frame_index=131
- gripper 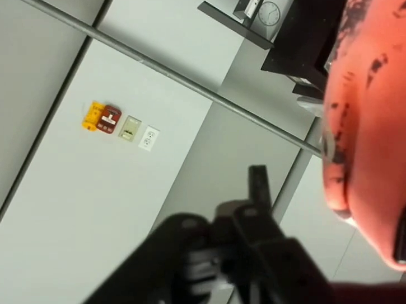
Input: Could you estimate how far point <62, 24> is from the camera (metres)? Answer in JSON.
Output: {"answer_m": 2.0}
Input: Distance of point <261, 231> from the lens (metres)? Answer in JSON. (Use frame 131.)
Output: {"answer_m": 0.1}
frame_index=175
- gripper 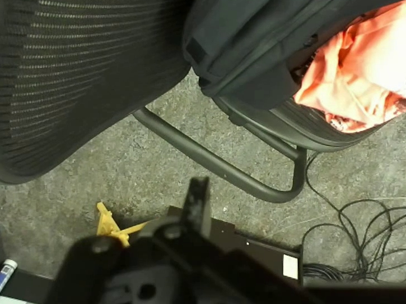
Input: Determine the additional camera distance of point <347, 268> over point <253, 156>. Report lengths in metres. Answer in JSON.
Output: {"answer_m": 0.2}
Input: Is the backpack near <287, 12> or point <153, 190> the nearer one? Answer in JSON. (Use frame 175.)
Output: {"answer": "backpack near <287, 12>"}
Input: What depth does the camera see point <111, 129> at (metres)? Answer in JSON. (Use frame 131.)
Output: {"answer_m": 2.1}
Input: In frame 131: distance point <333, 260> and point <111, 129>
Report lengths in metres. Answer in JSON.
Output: {"answer_m": 1.6}
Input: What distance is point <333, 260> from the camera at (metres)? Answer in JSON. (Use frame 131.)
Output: {"answer_m": 2.6}
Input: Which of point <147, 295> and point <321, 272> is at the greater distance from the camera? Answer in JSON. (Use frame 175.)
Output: {"answer": "point <321, 272>"}
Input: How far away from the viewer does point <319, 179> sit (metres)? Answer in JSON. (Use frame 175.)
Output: {"answer_m": 1.5}
